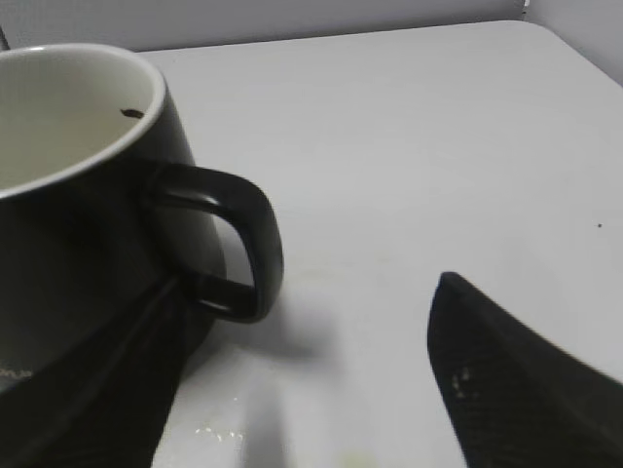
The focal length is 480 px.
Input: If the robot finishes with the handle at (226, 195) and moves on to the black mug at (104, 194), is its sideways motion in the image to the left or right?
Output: Left.
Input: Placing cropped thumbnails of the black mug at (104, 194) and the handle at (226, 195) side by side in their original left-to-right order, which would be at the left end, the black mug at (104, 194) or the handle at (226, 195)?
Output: The black mug.
